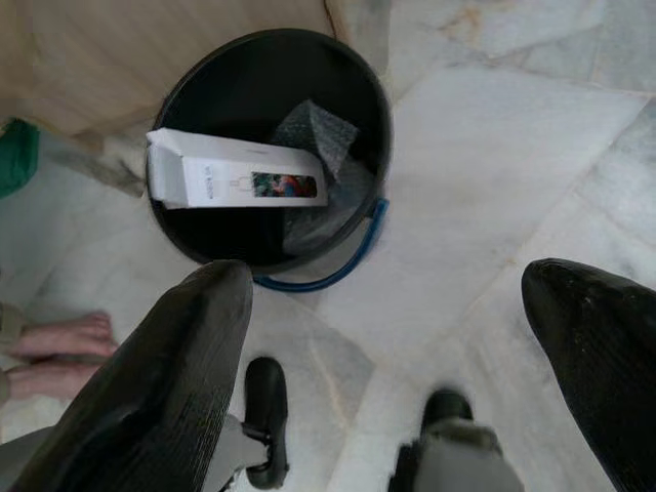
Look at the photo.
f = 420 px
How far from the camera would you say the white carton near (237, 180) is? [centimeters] Estimated at 51 centimeters.
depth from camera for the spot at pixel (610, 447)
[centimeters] Approximately 7 centimeters.
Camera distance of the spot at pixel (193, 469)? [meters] Estimated at 0.07 meters.
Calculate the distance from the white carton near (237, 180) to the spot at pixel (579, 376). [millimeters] Roughly 477 millimeters.
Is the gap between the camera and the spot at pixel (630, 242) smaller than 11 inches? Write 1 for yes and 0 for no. 0
